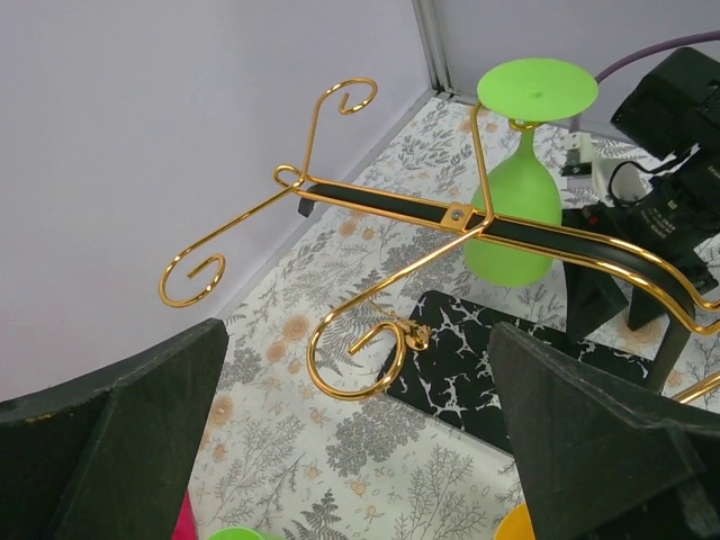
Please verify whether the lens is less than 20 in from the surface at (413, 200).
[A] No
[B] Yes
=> [B]
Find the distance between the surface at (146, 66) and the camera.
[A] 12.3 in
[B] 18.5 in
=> [B]
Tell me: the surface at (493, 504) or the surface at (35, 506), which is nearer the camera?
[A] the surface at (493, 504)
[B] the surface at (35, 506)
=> [B]
